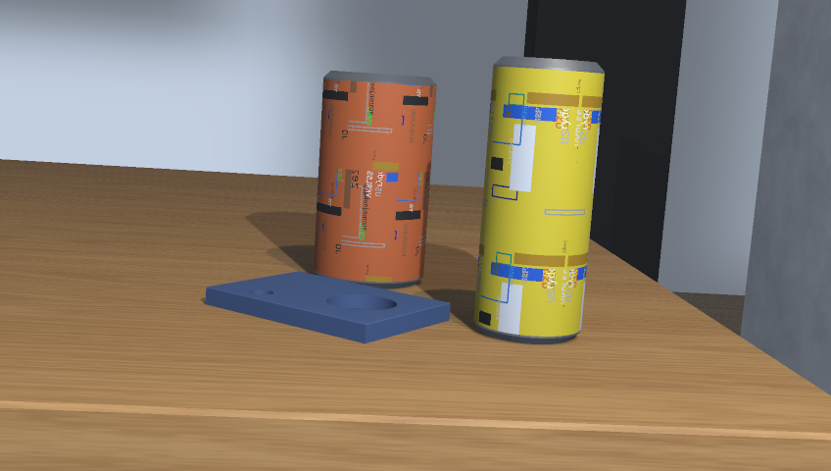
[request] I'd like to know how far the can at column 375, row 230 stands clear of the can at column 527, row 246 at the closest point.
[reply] About 3 in.
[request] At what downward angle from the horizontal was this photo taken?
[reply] About 9 deg.
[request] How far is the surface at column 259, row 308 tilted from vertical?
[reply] About 0 deg.
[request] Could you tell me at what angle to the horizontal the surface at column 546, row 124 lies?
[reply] About 90 deg.
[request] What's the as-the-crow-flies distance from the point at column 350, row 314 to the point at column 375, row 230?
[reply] About 4 in.
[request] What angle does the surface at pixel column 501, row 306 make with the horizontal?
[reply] About 90 deg.
